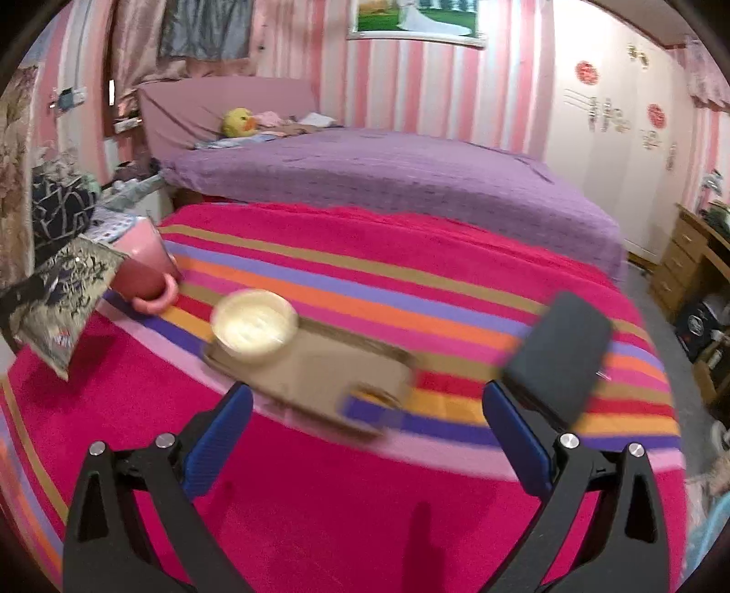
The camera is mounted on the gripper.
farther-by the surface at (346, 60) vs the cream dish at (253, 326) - 188 cm.
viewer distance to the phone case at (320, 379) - 18 cm.
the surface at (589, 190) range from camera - 157 cm.
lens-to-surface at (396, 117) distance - 233 cm.
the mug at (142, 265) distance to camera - 20 cm.
